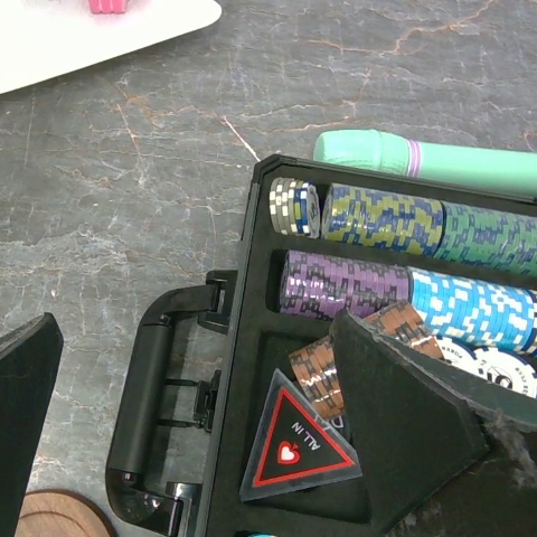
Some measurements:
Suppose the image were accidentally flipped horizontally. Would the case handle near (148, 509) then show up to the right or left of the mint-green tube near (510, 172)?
Right
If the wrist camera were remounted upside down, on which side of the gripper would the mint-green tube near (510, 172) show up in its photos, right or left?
Left
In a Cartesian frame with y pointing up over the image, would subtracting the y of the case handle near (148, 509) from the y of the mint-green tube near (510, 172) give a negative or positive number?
Positive
